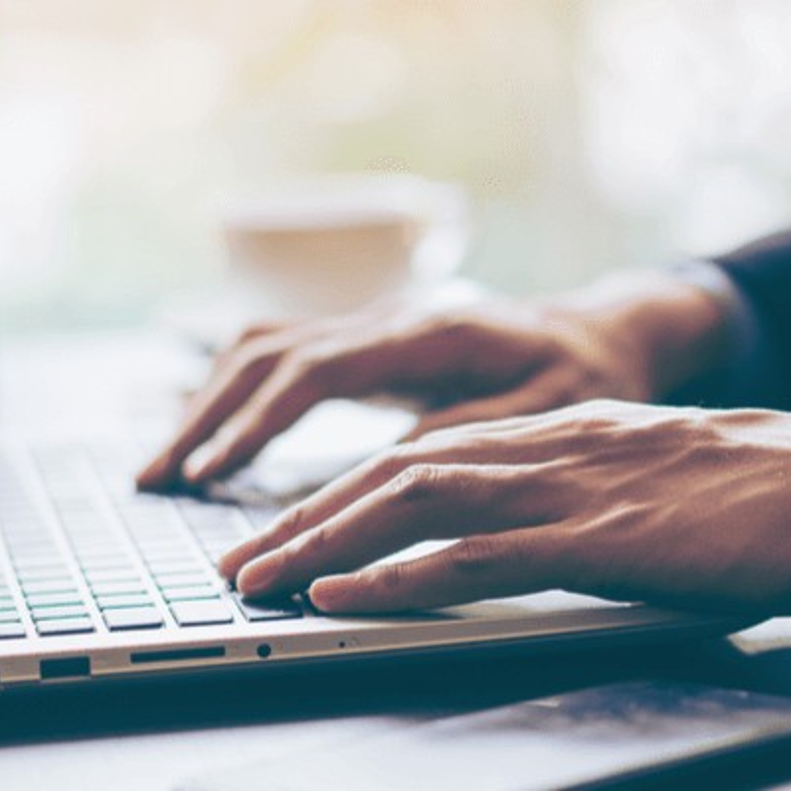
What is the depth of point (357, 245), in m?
1.299
